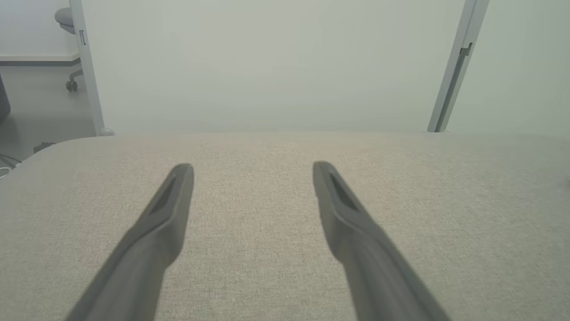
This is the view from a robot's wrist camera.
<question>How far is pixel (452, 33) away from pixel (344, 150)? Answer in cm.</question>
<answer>60.7 cm</answer>
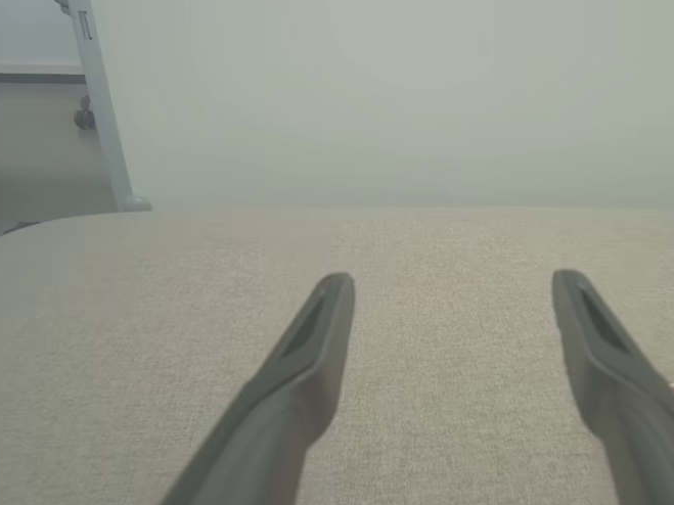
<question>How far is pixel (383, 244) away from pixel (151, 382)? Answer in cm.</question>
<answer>19.7 cm</answer>
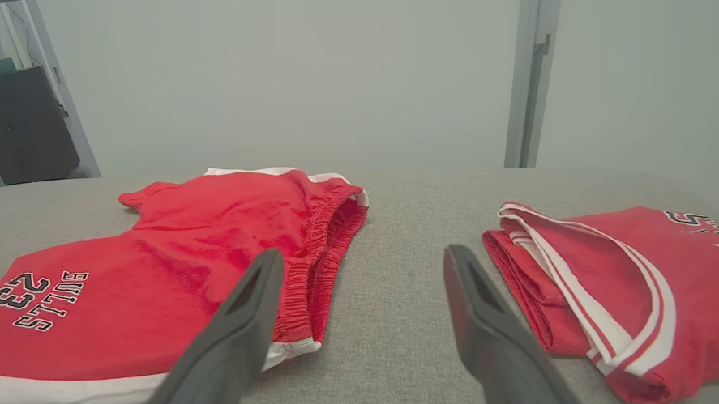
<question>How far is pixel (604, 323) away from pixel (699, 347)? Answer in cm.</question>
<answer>4.8 cm</answer>
